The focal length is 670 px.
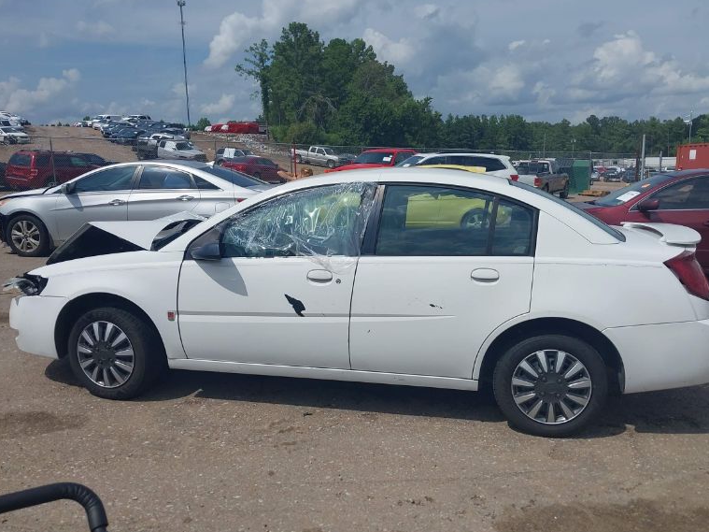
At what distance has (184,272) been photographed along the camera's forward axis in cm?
464

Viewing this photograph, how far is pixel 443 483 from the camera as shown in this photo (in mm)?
3703

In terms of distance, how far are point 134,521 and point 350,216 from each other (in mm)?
2255

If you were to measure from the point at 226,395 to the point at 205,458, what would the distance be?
1033mm

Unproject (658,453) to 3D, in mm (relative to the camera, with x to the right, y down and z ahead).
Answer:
(1843, 1140, 4068)

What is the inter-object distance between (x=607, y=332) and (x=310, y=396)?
216 centimetres

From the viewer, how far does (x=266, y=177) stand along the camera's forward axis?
32.8m

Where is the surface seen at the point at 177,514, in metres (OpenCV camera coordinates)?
(-0.90, 1.26, 3.41)

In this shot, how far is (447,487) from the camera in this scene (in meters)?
3.66

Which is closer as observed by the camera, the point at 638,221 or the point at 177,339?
the point at 177,339

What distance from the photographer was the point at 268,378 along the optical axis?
5387 millimetres

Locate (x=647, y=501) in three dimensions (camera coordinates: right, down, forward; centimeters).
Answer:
(154, 124, 353)

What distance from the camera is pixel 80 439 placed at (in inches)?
168

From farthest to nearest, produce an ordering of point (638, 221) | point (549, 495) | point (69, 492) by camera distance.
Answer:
point (638, 221)
point (549, 495)
point (69, 492)

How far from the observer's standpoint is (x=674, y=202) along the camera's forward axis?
342 inches

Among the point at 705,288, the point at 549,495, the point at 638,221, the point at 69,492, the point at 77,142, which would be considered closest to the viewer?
the point at 69,492

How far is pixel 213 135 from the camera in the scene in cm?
6535

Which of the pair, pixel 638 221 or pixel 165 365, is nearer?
pixel 165 365

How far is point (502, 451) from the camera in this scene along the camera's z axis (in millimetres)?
4091

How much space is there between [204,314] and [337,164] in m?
34.5

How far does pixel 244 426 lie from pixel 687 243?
3.22m

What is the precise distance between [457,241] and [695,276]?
1.52m

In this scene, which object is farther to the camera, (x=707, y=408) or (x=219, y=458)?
(x=707, y=408)
